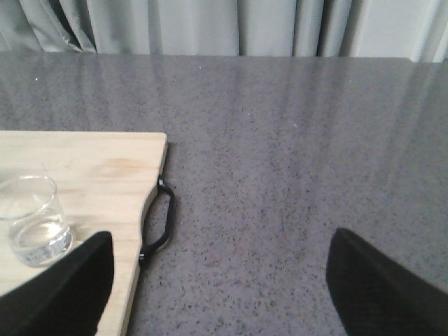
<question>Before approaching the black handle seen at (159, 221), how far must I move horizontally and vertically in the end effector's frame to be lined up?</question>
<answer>left by 6.5 centimetres and down by 10.6 centimetres</answer>
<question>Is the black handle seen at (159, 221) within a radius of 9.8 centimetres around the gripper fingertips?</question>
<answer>no</answer>
